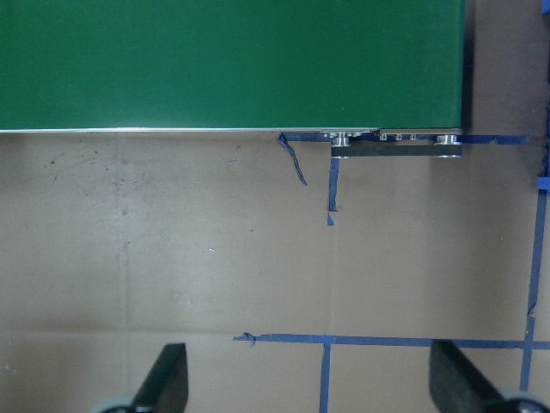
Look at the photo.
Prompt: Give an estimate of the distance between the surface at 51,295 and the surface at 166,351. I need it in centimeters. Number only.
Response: 42.5

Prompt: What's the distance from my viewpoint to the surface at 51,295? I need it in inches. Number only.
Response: 19.1

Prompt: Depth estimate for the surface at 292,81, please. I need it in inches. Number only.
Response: 15.0

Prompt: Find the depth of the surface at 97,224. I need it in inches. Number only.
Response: 18.7

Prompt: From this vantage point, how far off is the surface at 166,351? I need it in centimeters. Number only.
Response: 13.7

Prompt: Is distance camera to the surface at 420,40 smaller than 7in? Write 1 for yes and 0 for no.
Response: 0

